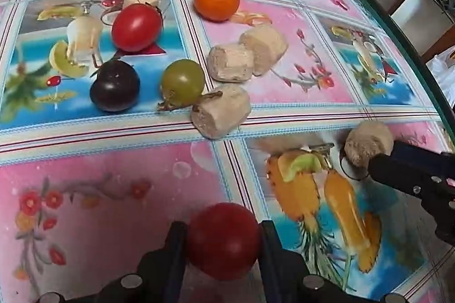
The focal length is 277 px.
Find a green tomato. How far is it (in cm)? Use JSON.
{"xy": [183, 81], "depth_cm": 14.1}
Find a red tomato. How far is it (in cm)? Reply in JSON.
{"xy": [223, 239], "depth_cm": 10.1}
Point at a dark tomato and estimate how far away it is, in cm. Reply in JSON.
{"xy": [114, 85], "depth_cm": 12.7}
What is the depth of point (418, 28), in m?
1.016
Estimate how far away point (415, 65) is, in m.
0.331
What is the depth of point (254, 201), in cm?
14.6
